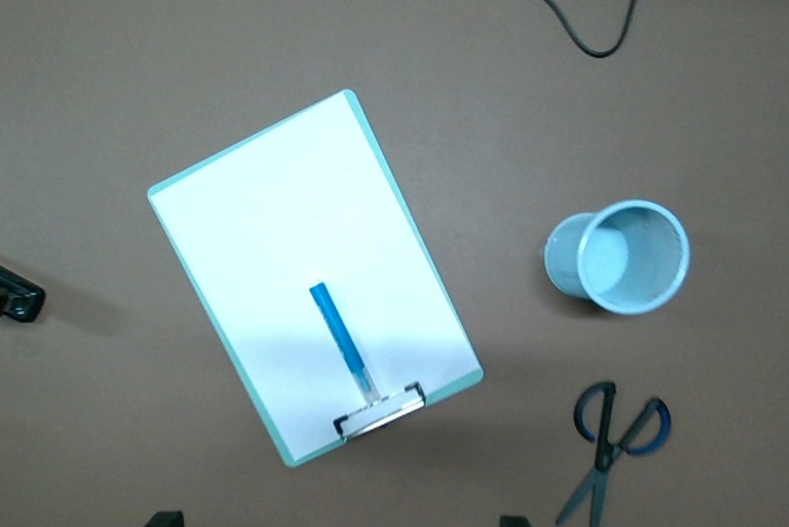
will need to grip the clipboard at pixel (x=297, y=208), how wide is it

roughly 8.8 inches

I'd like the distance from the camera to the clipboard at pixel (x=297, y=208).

It's 20.3 inches away.

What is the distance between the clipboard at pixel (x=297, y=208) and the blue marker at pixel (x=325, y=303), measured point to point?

Somewhere around 3.8 inches.

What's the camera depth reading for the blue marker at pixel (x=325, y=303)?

It's about 20.3 inches away.

